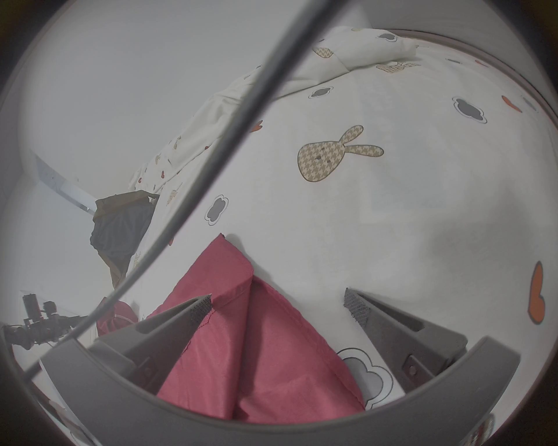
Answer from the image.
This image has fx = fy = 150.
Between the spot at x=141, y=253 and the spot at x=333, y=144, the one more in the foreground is the spot at x=333, y=144.
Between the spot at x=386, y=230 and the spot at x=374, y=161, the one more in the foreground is the spot at x=386, y=230.
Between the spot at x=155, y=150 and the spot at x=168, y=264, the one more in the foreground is the spot at x=168, y=264.
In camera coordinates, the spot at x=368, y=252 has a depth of 83 millimetres.
